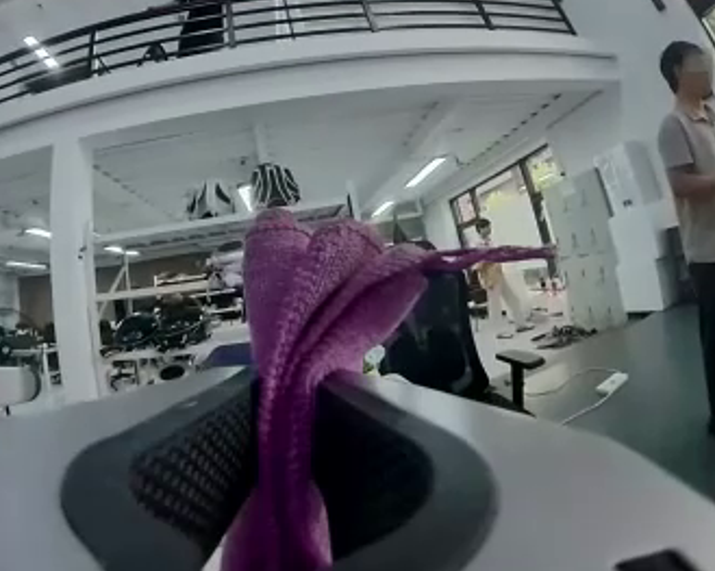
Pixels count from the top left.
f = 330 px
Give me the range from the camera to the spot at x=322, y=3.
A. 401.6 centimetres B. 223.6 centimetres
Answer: B.
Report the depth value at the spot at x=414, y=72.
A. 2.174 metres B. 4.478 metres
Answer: A.
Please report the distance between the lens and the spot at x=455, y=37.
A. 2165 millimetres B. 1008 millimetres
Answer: A.
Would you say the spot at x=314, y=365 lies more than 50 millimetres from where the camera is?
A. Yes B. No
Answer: A.
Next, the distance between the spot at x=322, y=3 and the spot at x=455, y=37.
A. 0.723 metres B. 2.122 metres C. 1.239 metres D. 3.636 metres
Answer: C.
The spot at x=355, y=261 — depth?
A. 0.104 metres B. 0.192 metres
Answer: A.
